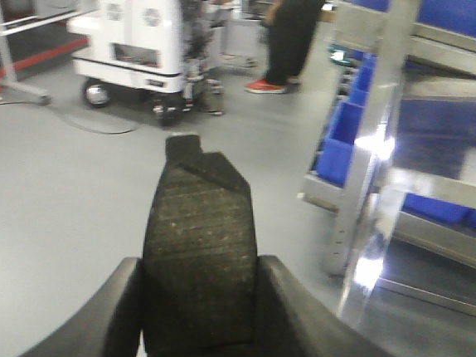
More than 0.6 ft wide: is that true of the small blue bin at (335, 158)?
=> Nope
